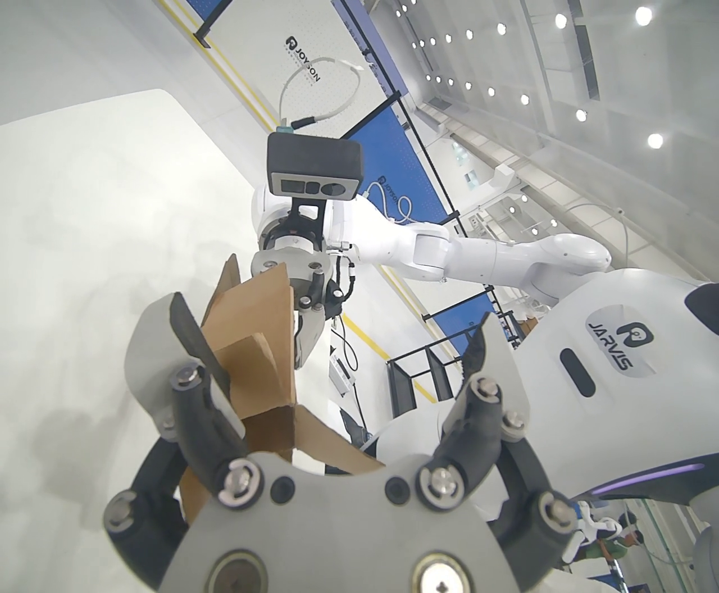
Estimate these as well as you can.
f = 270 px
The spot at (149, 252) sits 344 mm from the camera.
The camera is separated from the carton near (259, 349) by 116 mm.
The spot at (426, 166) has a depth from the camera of 3112 mm.
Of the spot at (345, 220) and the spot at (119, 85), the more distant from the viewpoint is the spot at (119, 85).
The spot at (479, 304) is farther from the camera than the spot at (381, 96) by 1436 mm.
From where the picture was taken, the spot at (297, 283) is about 221 mm away.
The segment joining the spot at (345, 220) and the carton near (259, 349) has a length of 263 mm.
